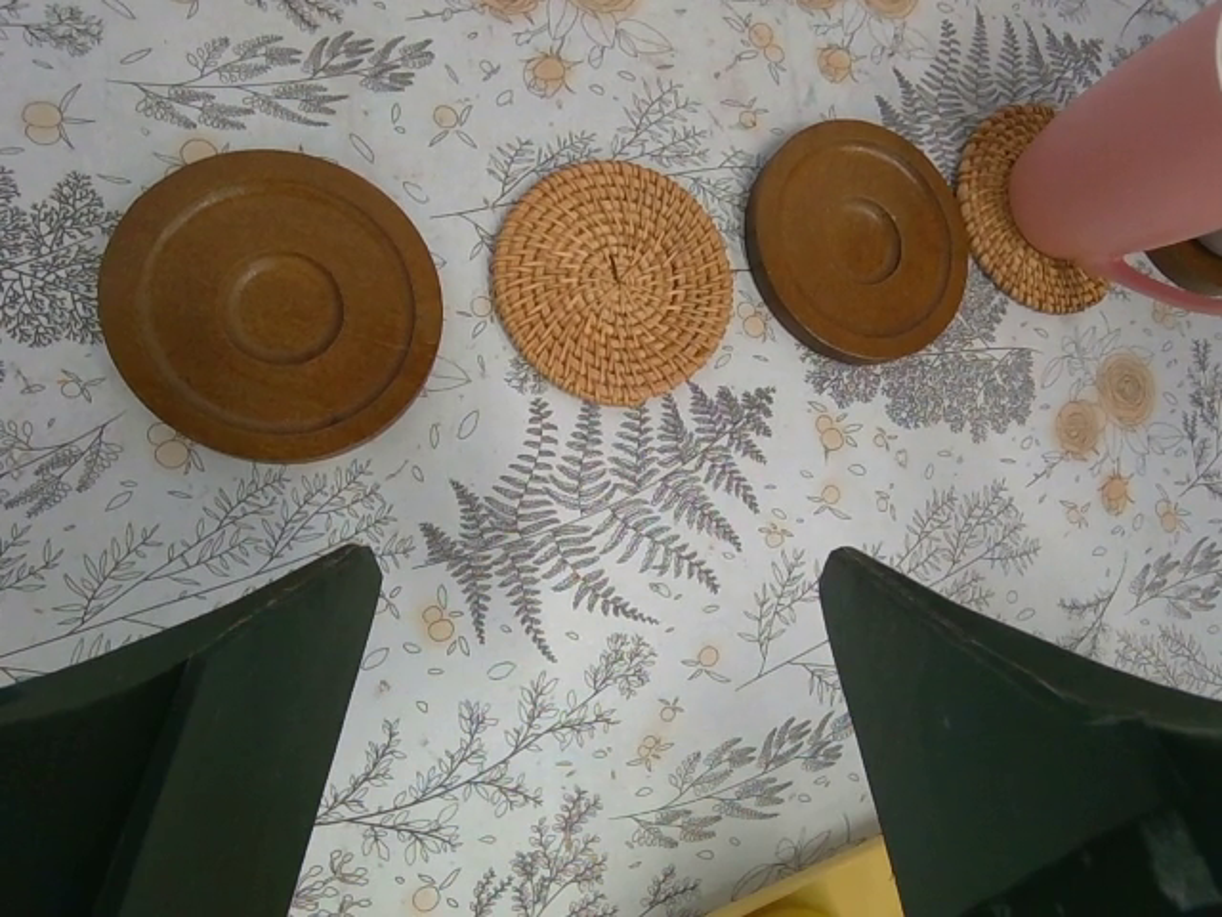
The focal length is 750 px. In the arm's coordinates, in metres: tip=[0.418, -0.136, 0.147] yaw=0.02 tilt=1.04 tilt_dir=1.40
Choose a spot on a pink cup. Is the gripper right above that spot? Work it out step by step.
Pink cup: at (1117, 180)
Spot straight below the gripper: (491, 564)
Error right in the image: about 0.239 m
Error up in the image: about 0.154 m
Image right, in the arm's axes = (cos(yaw), sin(yaw)) = (cos(0.02), sin(0.02)) = (1.000, 0.020)
Image up, in the arm's axes = (-sin(yaw), cos(yaw)) = (-0.020, 1.000)
Move = error right * image right + error up * image up = 0.239 * (1.000, 0.020) + 0.154 * (-0.020, 1.000) = (0.236, 0.159) m
Goal = tip + move = (0.418, -0.136) + (0.236, 0.159) = (0.654, 0.023) m
Length of the move = sqrt(0.236^2 + 0.159^2) = 0.285 m
Lined up (within 0.02 m)? 0.285 >= 0.02, so no
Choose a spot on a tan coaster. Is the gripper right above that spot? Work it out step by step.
Tan coaster: at (613, 287)
Spot straight below the gripper: (491, 564)
Error right in the image: about 0.044 m
Error up in the image: about 0.108 m
Image right, in the arm's axes = (cos(yaw), sin(yaw)) = (cos(0.02), sin(0.02)) = (1.000, 0.020)
Image up, in the arm's axes = (-sin(yaw), cos(yaw)) = (-0.020, 1.000)
Move = error right * image right + error up * image up = 0.044 * (1.000, 0.020) + 0.108 * (-0.020, 1.000) = (0.042, 0.109) m
Goal = tip + move = (0.418, -0.136) + (0.042, 0.109) = (0.460, -0.027) m
Length of the move = sqrt(0.042^2 + 0.109^2) = 0.117 m
Lined up (within 0.02 m)? 0.117 >= 0.02, so no
